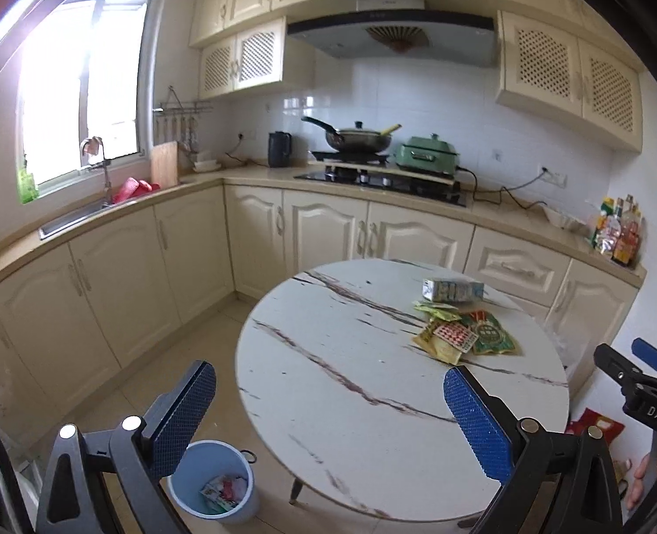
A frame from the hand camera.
[request] How far away from the viewer does point (469, 458) sit? [mm]
[reply] Around 221 mm.
[request] Guess how far point (370, 205) is from the lens. [mm]
[reply] Around 1068 mm.
[request] Please estimate how far point (401, 167) lies from point (130, 139). [mm]
[reply] Around 1693 mm.
[request] From where the camera sits, does point (130, 139) lie nearer than point (355, 185)?
[reply] No.
[request] Compute the depth of point (401, 167) in camera coordinates. [mm]
[reply] Around 1078 mm.
[request] Estimate how far from the lens point (557, 189) is. [mm]
[reply] Around 1102 mm.
[request] Need depth of point (231, 208) from the camera. [mm]
[reply] Around 1447 mm.
